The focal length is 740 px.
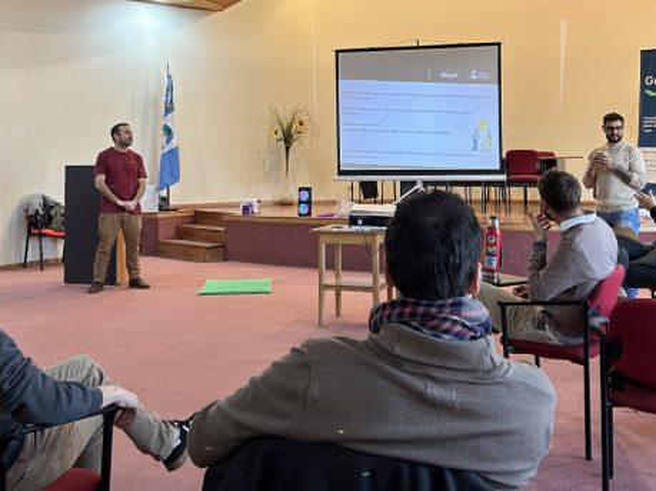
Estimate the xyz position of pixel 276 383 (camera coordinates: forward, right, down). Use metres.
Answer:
(1.18, -0.08, 0.22)

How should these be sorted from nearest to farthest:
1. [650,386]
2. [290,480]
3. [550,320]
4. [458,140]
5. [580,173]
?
[290,480] < [650,386] < [550,320] < [458,140] < [580,173]

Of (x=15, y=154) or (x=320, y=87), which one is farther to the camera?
(x=320, y=87)

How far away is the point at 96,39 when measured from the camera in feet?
29.9

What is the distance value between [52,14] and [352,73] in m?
4.41

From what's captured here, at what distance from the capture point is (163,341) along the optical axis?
4777mm

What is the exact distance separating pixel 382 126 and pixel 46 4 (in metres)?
4.80

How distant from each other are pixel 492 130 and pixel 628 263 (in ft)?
6.39

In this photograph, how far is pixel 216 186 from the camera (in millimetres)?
10745

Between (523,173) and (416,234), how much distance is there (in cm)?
805

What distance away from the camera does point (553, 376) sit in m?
3.85

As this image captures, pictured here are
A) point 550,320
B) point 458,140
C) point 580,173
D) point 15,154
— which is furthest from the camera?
point 580,173

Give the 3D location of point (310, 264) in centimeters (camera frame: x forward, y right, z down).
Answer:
(819, -19, 21)

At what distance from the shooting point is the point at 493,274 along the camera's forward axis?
138 inches

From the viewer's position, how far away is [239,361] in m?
4.22

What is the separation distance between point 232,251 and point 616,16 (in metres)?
6.13

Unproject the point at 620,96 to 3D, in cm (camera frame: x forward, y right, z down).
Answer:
(1000, 403, -206)

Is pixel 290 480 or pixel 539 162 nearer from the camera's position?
pixel 290 480

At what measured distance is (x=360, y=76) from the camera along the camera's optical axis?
19.5 ft

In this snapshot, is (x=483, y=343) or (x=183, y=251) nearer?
(x=483, y=343)

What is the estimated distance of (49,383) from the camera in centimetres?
162

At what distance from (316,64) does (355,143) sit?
5.80m

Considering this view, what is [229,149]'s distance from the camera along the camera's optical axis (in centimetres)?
1081
